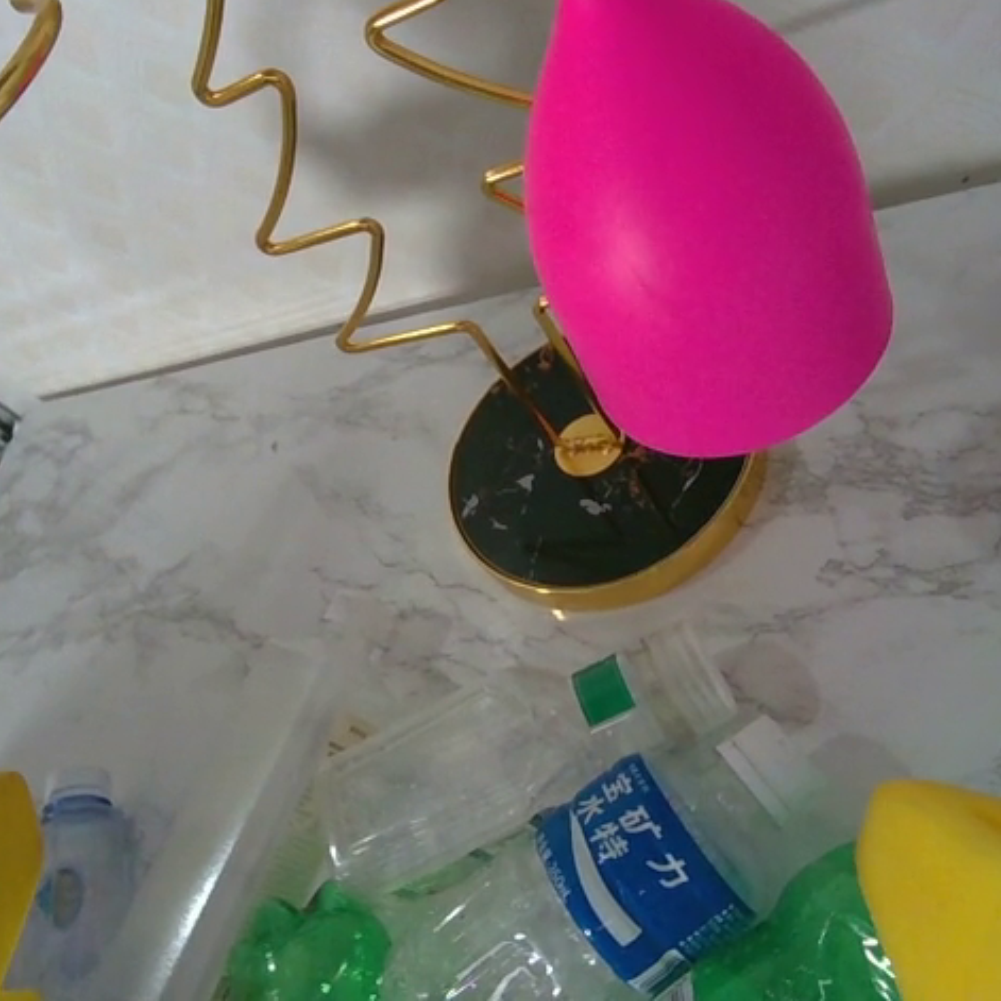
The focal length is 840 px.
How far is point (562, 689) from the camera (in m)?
0.308
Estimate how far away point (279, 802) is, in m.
0.328
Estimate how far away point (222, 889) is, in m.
0.310
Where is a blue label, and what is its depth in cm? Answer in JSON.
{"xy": [638, 842], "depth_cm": 25.5}
